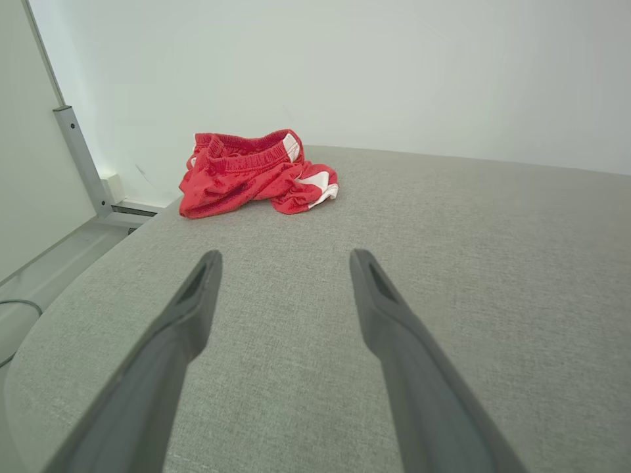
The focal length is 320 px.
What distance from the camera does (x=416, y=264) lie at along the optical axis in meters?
0.28

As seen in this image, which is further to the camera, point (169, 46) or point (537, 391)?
point (169, 46)

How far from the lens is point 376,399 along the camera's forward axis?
7.53 inches

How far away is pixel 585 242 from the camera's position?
11.64 inches

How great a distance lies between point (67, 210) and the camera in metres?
0.77

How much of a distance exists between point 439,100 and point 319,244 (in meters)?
0.48

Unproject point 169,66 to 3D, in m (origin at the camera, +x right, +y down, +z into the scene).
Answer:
(-0.335, -0.393, 0.706)

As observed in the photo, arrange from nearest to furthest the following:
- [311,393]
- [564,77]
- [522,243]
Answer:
[311,393]
[522,243]
[564,77]

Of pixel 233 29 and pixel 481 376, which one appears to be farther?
pixel 233 29

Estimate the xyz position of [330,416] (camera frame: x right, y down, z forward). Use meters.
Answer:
(0.009, 0.107, 0.184)

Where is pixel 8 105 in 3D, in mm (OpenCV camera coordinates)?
(-653, -284, 601)

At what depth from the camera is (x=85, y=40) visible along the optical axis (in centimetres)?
71.9

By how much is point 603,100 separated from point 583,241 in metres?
0.43

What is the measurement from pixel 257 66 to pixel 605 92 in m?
0.62

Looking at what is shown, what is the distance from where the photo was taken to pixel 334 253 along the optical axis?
28.8 centimetres

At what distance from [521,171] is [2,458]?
34.74 inches

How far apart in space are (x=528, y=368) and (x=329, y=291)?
0.14m

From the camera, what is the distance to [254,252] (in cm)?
29.3

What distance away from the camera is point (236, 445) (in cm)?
17.2

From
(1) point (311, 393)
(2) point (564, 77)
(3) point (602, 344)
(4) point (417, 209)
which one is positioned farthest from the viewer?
(2) point (564, 77)

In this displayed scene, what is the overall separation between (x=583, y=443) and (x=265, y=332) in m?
0.20

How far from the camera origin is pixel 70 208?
2.531 ft

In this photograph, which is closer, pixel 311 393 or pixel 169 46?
pixel 311 393
